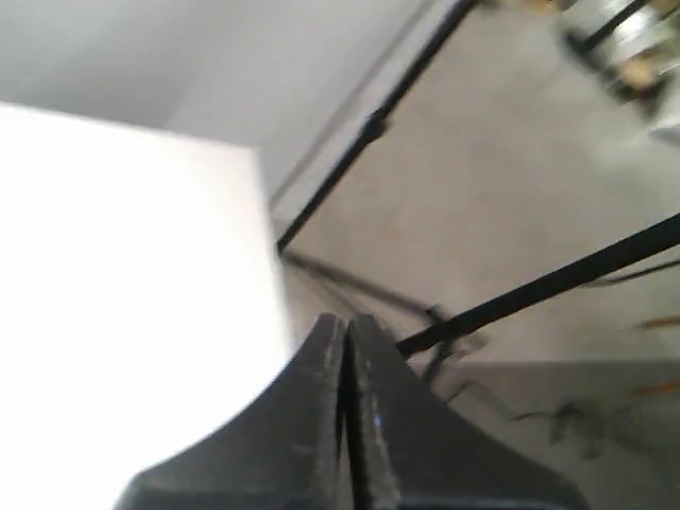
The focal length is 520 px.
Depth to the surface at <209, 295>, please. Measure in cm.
49.7 centimeters
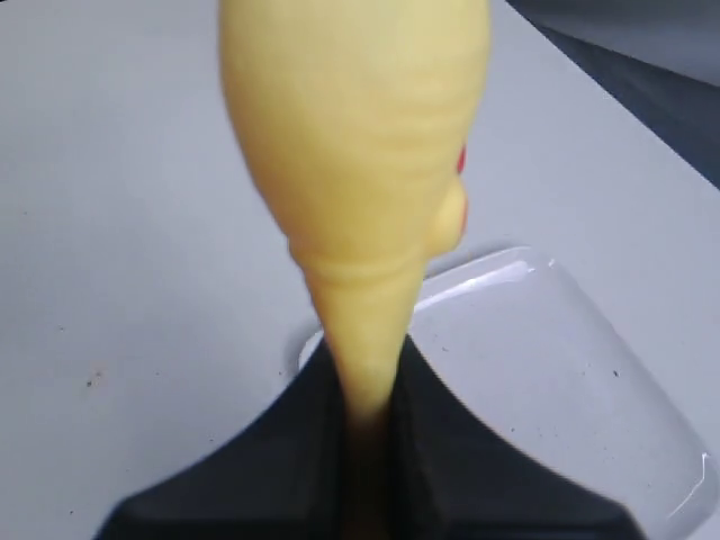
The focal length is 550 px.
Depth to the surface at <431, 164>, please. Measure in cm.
8.2 centimeters
